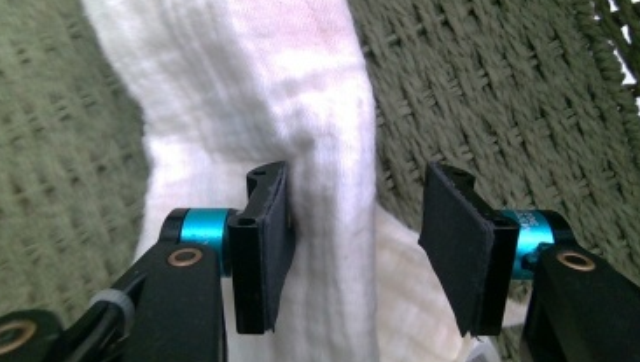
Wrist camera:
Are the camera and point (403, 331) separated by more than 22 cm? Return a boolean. False
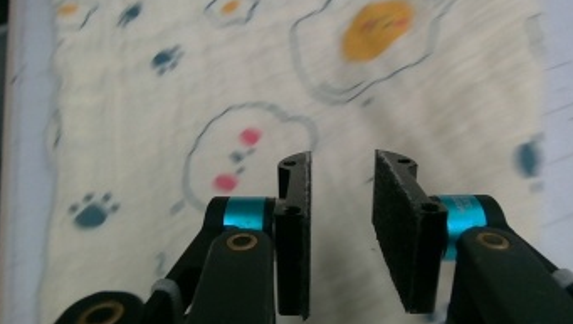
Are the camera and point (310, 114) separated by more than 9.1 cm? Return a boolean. True
